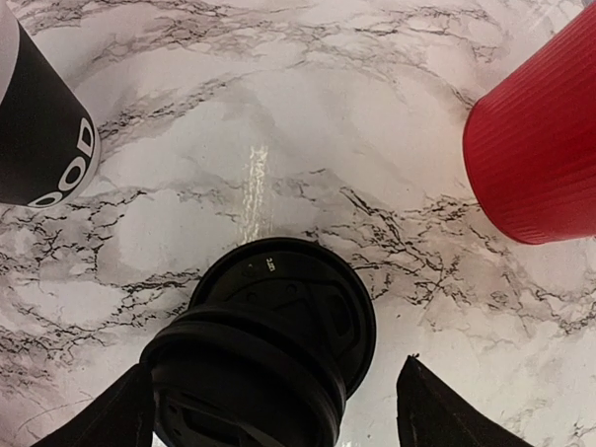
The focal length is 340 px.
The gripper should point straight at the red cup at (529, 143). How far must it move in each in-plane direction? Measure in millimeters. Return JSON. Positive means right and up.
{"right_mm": 119, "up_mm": 62}
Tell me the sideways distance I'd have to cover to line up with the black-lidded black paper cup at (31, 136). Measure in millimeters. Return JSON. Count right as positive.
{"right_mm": -94}
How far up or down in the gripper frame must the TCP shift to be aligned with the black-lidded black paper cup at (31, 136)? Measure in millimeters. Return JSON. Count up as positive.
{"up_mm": 67}
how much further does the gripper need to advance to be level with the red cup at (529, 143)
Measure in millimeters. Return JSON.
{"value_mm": 64}
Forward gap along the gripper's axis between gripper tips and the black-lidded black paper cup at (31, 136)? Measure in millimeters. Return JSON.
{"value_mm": 48}
